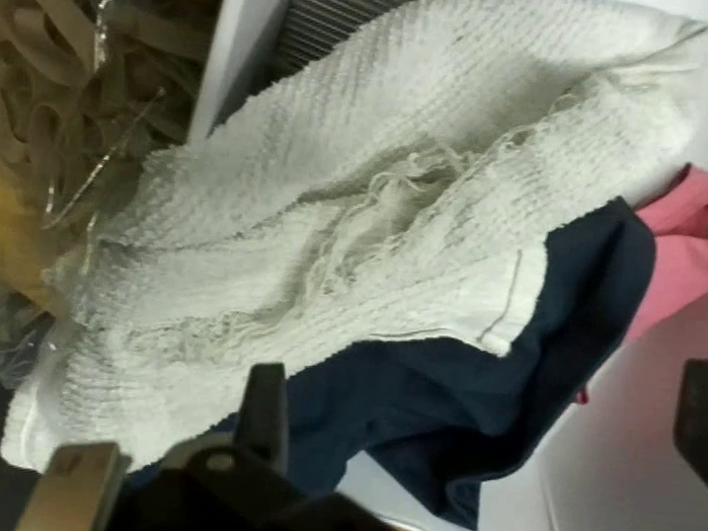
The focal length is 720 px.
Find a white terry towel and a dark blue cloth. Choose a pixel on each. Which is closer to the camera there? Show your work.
White terry towel: at (337, 227), depth: about 29.3 cm
Dark blue cloth: at (429, 403), depth: about 40.2 cm
Compare the depths: 29.3 < 40.2
Closer: white terry towel
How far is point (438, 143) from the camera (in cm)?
30.0
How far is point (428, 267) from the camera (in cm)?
30.5
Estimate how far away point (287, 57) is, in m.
0.358
